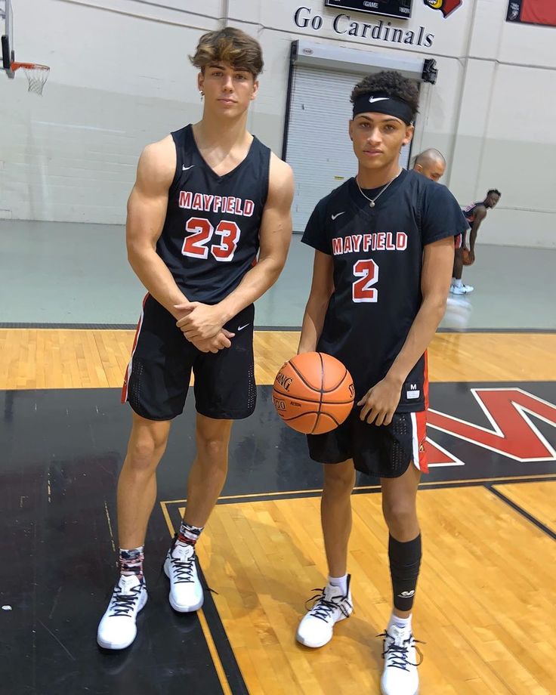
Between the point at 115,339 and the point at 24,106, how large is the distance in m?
6.97

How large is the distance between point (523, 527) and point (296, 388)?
1.59 m

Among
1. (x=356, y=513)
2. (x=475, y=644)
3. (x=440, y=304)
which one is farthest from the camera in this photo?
(x=356, y=513)

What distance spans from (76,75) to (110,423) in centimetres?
877

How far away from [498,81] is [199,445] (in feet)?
43.0

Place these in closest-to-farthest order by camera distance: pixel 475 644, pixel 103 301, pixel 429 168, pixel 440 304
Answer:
pixel 440 304
pixel 475 644
pixel 429 168
pixel 103 301

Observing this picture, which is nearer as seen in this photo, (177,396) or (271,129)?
(177,396)

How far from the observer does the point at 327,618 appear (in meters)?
2.05

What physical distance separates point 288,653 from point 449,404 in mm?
2645

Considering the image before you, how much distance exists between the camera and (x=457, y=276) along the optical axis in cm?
810

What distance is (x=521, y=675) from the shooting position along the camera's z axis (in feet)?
6.34

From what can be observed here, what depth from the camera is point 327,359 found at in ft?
6.01

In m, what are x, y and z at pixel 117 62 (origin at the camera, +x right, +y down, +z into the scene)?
(-2.69, -4.78, 10.52)

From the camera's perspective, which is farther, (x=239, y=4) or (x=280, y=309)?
(x=239, y=4)

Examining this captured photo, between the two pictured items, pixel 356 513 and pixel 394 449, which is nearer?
pixel 394 449

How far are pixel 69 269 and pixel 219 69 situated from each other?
6169 mm

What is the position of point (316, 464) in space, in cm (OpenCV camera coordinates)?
(20, 61, 327)

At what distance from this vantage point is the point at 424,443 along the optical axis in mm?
1876

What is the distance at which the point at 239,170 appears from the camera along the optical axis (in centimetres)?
195

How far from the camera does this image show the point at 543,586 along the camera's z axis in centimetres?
238

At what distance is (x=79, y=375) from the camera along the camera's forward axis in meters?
4.22

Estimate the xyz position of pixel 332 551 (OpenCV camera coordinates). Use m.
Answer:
(0.18, 0.67, 2.07)

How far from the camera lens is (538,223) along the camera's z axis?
555 inches
